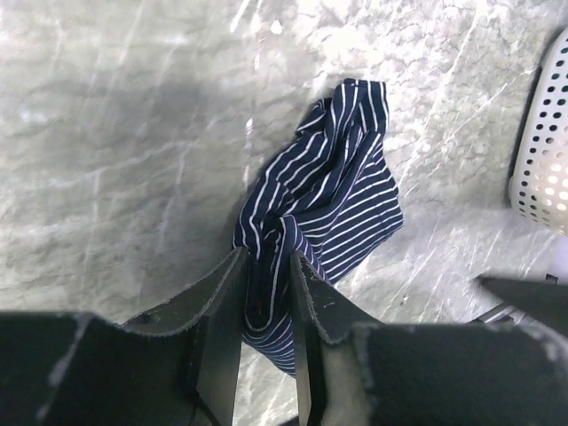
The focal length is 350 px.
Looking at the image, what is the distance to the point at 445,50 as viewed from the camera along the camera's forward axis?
0.773 ft

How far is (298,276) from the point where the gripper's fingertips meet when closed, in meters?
0.042

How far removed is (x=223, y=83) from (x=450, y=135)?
0.648ft

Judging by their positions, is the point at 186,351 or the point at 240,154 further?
the point at 240,154

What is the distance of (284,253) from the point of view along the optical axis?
14.8 cm

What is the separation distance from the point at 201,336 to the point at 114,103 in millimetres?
99

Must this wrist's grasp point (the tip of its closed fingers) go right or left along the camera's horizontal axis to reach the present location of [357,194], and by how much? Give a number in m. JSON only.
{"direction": "right", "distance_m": 0.049}

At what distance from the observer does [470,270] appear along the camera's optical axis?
0.374 metres

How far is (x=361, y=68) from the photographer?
196 millimetres

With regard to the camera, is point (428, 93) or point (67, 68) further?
point (428, 93)

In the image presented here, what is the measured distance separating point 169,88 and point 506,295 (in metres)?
0.176

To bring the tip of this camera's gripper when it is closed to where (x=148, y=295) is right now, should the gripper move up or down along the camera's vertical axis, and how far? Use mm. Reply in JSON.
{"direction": "down", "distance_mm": 20}

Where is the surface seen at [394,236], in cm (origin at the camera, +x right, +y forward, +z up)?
(8.6, 26.6, -1.6)

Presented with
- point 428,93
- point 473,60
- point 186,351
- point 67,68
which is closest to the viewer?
point 186,351

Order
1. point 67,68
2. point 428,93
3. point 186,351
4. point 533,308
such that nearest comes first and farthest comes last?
point 186,351, point 67,68, point 533,308, point 428,93

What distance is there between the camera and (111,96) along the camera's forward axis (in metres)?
0.128

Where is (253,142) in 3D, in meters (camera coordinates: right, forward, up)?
(-0.014, 0.169, 0.035)

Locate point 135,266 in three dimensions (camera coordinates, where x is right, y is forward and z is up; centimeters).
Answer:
(-6.5, 15.3, -2.3)

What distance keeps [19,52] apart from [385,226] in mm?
200

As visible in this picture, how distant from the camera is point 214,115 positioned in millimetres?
154

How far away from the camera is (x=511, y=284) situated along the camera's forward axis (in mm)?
160

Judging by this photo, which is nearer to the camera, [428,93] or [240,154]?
[240,154]

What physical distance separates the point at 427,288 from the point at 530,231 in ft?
0.776

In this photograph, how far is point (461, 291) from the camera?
37.8cm

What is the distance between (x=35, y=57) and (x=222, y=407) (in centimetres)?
12.4

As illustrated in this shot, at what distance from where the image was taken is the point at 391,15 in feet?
0.648

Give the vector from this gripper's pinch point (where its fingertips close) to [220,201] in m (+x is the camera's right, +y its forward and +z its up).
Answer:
(-0.024, 0.019, 0.025)
